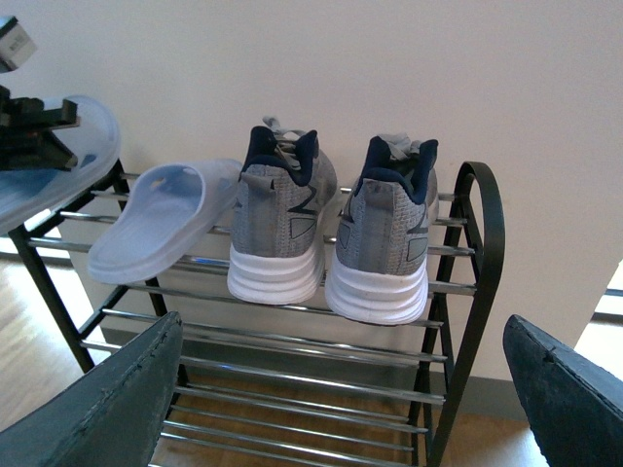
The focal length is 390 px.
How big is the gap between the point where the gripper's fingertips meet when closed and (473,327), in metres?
0.262

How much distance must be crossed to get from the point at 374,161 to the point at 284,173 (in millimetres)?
74

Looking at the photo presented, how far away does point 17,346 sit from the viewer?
0.939 meters

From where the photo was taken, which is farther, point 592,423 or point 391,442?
point 391,442

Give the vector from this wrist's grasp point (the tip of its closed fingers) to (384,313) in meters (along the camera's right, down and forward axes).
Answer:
(0.049, 0.036, 0.201)

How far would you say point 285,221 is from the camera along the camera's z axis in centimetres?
30.6

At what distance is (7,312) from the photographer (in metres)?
1.027

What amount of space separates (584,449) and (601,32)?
21.07 inches

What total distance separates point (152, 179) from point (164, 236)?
2.87 inches

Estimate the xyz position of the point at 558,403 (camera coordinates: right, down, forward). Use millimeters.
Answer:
(51, 34, 79)

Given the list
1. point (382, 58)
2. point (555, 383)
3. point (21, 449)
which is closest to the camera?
point (21, 449)

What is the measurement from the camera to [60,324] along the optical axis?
551 millimetres

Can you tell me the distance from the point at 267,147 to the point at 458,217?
0.748 ft

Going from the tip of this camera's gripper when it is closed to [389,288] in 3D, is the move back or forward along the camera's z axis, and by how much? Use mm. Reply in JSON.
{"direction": "forward", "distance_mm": 194}

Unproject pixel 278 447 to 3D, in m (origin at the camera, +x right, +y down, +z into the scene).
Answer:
(-0.064, 0.410, 0.755)

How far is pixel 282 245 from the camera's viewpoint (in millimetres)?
314

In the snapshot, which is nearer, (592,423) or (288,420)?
(592,423)

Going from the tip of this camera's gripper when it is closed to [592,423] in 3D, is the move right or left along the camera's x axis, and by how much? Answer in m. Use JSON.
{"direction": "right", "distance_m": 0.044}

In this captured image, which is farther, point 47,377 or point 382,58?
point 47,377

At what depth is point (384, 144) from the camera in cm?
32.5

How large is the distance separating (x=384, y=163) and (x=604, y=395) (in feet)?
0.834

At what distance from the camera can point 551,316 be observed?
0.625 m

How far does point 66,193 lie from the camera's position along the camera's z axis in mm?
368

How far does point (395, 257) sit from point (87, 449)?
0.245m

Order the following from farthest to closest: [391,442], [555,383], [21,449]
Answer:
[391,442] > [555,383] > [21,449]

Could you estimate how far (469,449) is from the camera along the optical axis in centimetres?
74.7

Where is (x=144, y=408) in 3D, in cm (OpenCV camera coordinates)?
(-3.5, 3.5, 7.9)
